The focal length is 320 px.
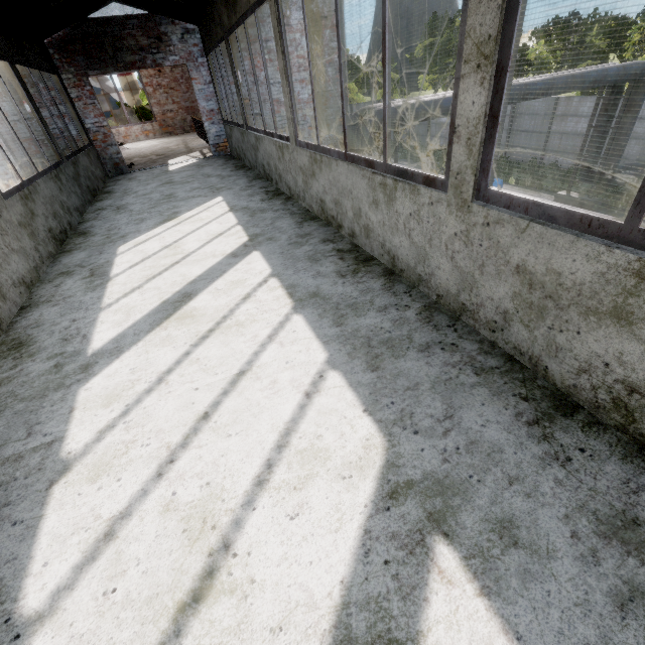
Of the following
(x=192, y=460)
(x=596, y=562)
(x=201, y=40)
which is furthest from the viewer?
(x=201, y=40)

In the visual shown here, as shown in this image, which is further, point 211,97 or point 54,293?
point 211,97

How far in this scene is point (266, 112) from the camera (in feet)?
31.7

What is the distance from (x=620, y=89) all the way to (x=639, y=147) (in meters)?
5.72

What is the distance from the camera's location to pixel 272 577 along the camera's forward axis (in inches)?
48.0

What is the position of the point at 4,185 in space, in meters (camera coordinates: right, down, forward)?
(-8.02, -3.44, 8.13)

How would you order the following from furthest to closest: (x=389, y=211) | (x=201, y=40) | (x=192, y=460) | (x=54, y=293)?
1. (x=201, y=40)
2. (x=54, y=293)
3. (x=389, y=211)
4. (x=192, y=460)

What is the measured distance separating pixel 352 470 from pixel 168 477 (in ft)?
2.98

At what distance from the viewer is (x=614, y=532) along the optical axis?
3.96ft

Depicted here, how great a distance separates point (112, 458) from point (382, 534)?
4.71 feet

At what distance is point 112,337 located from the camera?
264 centimetres

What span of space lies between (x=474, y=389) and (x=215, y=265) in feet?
9.27

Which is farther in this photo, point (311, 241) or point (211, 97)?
point (211, 97)

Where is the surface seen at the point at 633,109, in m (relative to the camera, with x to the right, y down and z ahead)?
(12.01, -8.23, 12.45)

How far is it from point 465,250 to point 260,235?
272 centimetres

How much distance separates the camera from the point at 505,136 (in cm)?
2264

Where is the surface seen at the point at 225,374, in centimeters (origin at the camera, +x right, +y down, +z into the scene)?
(-64, 34, 213)

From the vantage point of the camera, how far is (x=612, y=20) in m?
18.5

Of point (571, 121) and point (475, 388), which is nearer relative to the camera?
point (475, 388)

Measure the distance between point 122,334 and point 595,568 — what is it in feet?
10.2

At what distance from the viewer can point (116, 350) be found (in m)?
2.49

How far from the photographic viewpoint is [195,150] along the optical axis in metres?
11.3

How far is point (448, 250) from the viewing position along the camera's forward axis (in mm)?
2189
